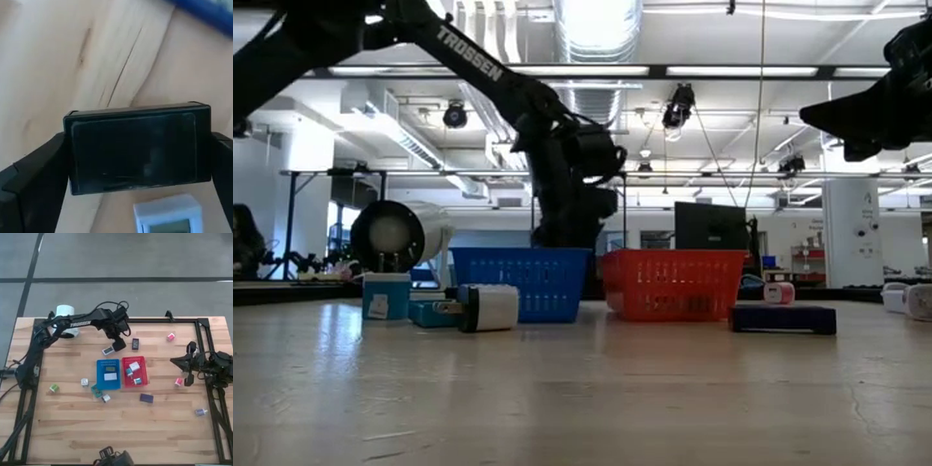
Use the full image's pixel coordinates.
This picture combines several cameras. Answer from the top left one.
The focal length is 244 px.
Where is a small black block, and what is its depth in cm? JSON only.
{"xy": [137, 147], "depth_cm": 9.6}
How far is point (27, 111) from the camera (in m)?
0.13
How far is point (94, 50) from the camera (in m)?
0.13
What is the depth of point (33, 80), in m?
0.13
